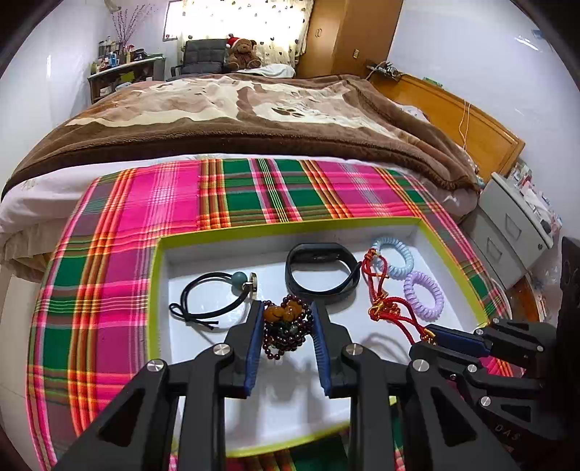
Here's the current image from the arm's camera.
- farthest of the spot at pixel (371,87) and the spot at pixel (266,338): The spot at pixel (371,87).
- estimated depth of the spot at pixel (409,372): 0.062 m.
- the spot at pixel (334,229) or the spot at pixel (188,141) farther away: The spot at pixel (188,141).
